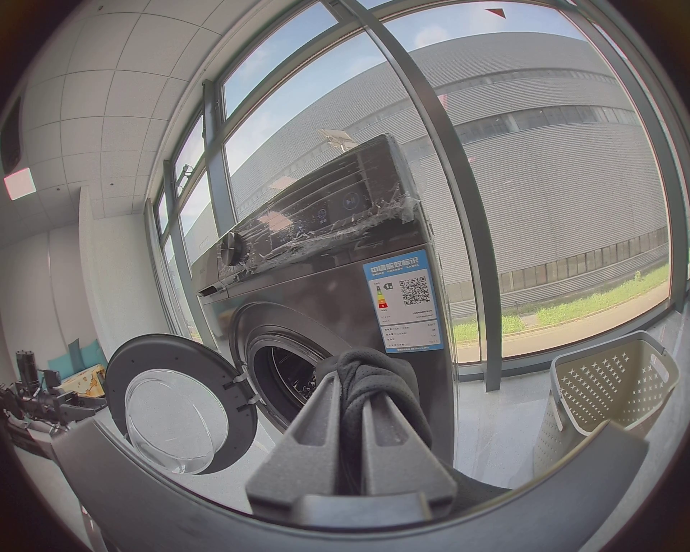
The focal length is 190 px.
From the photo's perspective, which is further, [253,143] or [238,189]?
[238,189]

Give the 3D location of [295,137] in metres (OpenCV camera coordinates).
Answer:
(-0.294, -0.811, 0.925)

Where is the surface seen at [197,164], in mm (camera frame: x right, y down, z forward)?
(-1563, -1181, 1465)

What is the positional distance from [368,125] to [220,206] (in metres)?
1.204

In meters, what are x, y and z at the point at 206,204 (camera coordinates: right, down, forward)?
(-1.404, -0.718, 1.551)

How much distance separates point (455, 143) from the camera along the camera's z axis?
504mm

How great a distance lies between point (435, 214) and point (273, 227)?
674 millimetres

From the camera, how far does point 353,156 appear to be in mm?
181

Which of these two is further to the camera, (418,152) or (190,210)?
(190,210)

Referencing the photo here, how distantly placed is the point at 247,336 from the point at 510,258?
911 millimetres

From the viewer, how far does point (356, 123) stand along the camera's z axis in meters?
0.751

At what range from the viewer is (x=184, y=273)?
2086mm

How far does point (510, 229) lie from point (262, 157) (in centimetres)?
144.6

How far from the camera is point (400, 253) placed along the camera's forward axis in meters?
0.181

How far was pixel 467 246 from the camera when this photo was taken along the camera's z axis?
638 millimetres

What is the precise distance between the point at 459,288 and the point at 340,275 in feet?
2.289

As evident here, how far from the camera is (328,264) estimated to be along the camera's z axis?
0.722 feet

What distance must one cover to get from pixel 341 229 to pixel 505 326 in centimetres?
87.9

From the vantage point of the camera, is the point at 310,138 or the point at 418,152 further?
the point at 310,138

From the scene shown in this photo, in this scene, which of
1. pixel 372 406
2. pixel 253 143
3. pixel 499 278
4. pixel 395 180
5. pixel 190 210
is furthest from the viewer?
pixel 190 210

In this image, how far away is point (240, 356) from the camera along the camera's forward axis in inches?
16.80

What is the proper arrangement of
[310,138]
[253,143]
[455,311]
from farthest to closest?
[253,143], [310,138], [455,311]

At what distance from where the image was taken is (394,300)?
7.66 inches
